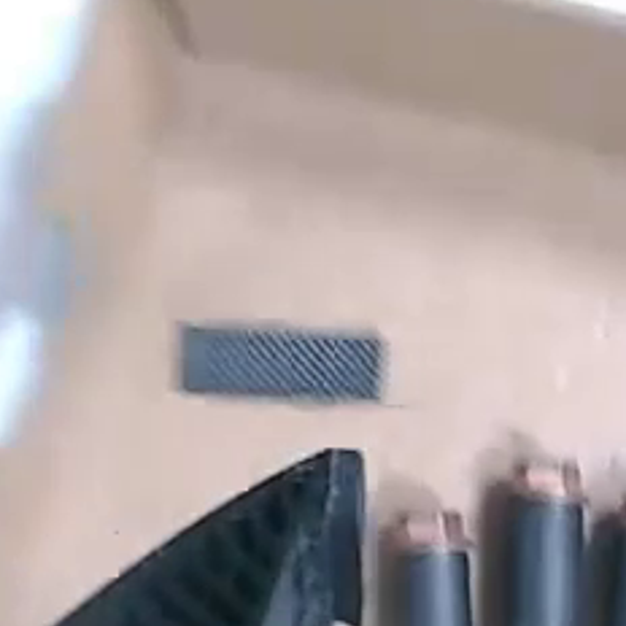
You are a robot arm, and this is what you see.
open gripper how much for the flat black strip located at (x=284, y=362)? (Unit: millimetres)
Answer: 18 mm
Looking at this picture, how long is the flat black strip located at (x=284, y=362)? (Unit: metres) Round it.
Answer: 0.05 m
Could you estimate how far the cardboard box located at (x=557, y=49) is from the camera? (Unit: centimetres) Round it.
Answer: 27 cm
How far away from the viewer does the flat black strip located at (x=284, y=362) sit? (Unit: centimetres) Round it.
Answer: 30 cm
